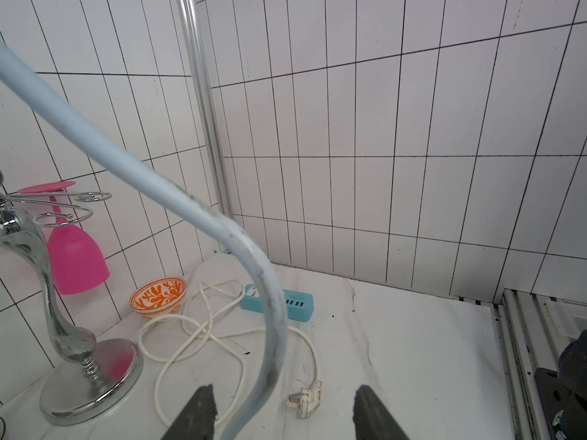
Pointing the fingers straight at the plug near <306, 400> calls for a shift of 38mm right and 254mm down.
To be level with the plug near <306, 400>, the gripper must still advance 177mm.
